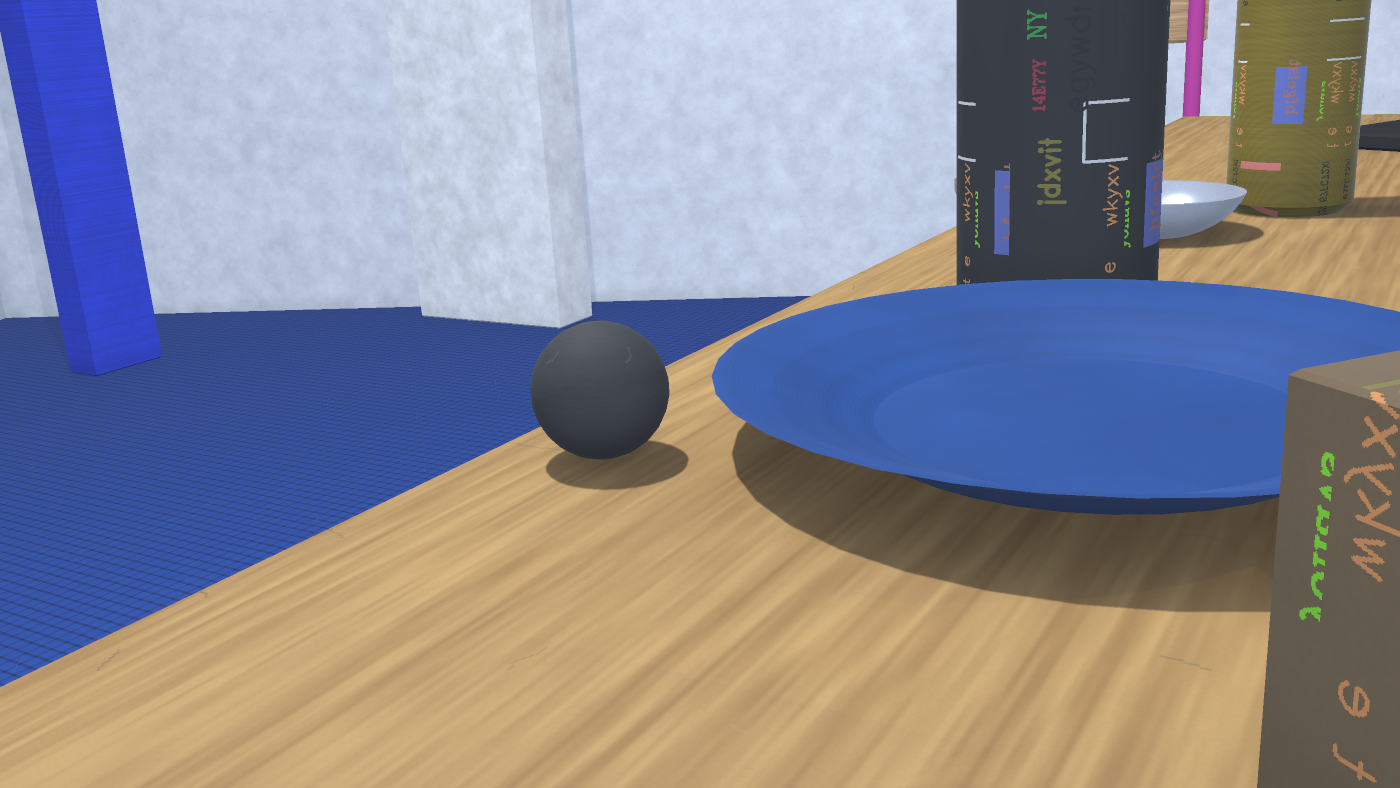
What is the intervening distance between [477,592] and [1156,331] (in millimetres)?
259

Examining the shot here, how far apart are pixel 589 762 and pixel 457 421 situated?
7.955ft

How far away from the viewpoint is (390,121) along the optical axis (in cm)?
355.7

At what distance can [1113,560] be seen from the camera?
0.283 m

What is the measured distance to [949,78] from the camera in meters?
3.319

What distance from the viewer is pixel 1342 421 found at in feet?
0.493

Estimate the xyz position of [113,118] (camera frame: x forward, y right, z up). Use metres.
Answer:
(3.099, -1.430, 0.672)

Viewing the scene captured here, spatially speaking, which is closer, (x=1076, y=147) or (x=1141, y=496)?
(x=1141, y=496)

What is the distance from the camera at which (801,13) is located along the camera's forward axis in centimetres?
332.3

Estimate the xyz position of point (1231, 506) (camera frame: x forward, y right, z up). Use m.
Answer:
(0.306, 0.128, -0.027)

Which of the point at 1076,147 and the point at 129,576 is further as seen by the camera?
the point at 129,576

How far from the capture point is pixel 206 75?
3.591 metres

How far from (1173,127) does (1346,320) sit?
0.811m

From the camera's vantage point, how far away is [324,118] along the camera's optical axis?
11.746 feet

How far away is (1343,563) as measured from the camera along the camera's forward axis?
15.4cm

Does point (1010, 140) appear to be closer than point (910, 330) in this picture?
No

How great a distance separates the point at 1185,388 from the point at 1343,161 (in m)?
0.358
